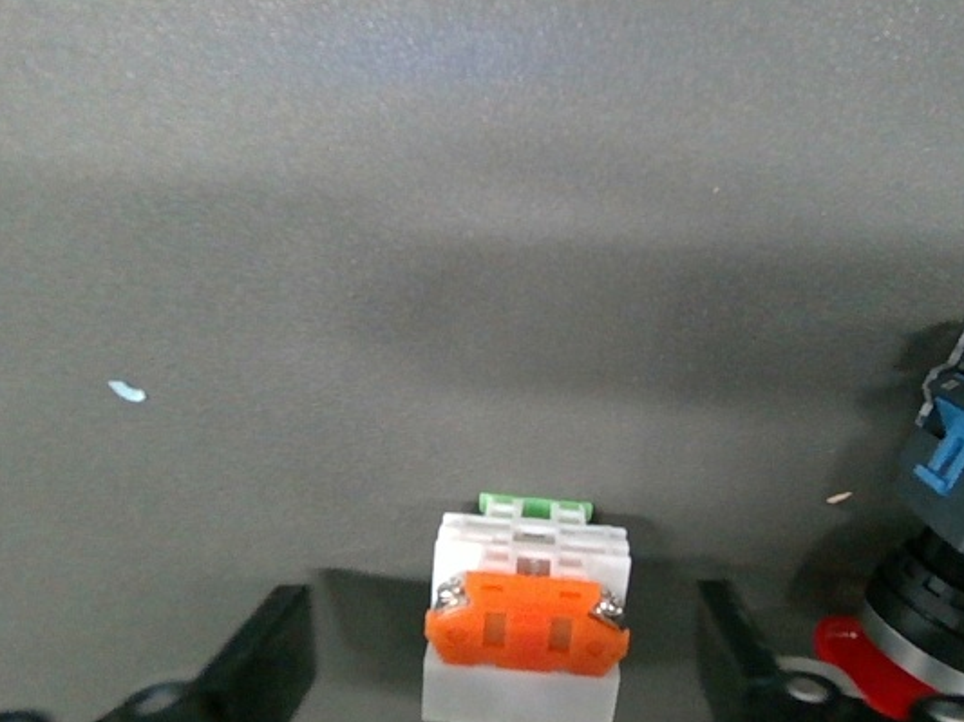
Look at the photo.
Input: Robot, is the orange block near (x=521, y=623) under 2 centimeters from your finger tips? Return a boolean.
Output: false
